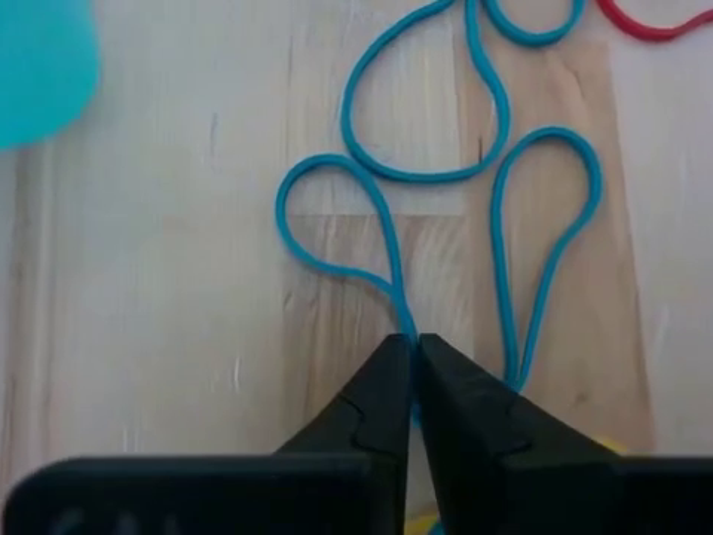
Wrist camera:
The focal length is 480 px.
Question: Need depth of point column 72, row 80 from the camera.
Answer: About 10.0 cm.

Question: How far is point column 63, row 400 located from point column 25, row 271?
Answer: About 2.7 cm.

Question: Checking: how far is point column 195, row 106 from point column 357, row 231?
Answer: About 4.5 cm.

Question: how far point column 269, row 66 from point column 544, row 344
Answer: About 8.8 cm.

Question: Is point column 357, row 231 in excess of 20 cm from the lens? Reply YES or NO.
Answer: NO.

Question: What's the camera depth reading for point column 195, row 106?
Answer: About 10.6 cm.

